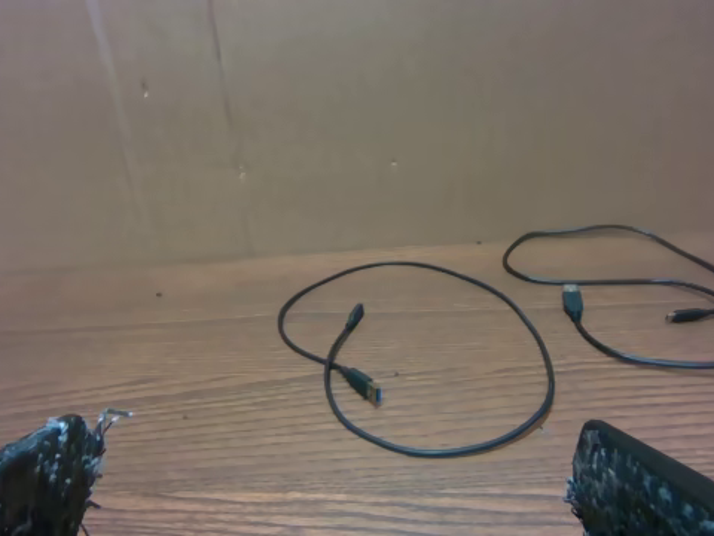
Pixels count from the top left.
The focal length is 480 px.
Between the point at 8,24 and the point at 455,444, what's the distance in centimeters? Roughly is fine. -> 66cm
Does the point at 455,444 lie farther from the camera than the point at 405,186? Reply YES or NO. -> NO
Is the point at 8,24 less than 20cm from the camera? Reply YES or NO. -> NO
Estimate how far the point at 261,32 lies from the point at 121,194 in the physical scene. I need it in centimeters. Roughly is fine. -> 28cm
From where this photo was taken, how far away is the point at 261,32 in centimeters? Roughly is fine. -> 54cm
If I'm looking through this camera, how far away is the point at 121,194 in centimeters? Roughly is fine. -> 62cm
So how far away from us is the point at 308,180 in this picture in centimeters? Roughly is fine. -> 61cm
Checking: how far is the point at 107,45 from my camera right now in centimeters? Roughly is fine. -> 55cm
